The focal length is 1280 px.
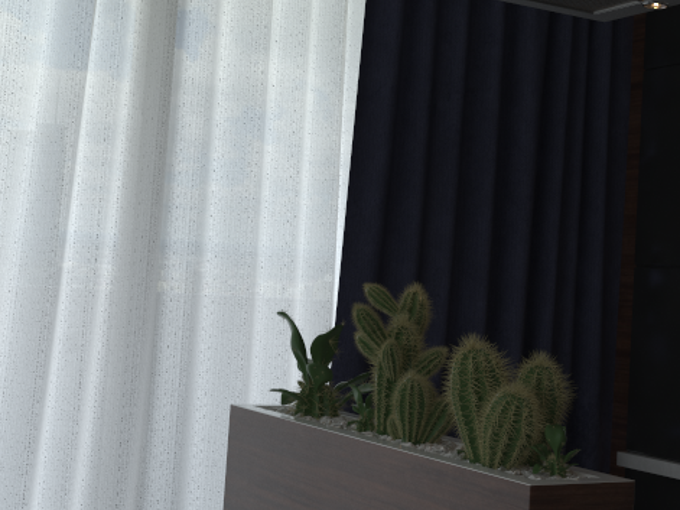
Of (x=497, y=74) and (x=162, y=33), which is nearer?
(x=162, y=33)

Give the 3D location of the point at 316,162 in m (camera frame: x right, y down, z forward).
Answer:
(-0.06, -0.25, 3.48)

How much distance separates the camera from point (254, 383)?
135 inches

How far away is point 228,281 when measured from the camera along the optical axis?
132 inches

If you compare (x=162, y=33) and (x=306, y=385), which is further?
(x=162, y=33)

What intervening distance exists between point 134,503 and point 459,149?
1274 millimetres

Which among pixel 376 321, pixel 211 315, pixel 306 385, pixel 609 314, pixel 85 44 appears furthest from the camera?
pixel 609 314

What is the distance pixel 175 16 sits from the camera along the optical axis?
324 centimetres

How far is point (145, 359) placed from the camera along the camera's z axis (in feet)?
10.6

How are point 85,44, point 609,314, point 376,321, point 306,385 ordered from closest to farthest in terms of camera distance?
point 376,321
point 306,385
point 85,44
point 609,314

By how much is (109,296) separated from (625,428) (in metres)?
1.60

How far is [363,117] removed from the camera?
3465mm

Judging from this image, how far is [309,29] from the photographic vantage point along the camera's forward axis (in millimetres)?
3458

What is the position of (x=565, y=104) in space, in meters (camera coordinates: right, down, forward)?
(0.67, -0.45, 3.73)

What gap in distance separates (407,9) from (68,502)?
1.58 m

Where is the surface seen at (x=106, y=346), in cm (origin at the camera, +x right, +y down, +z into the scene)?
(-57, 22, 326)

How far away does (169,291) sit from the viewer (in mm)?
3311

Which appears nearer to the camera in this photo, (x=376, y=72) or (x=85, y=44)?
(x=85, y=44)

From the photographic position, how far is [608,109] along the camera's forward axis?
381 centimetres

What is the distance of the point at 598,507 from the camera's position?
171cm

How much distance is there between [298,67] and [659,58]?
3.71ft

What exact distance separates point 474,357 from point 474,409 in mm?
75

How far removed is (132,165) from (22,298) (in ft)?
1.37
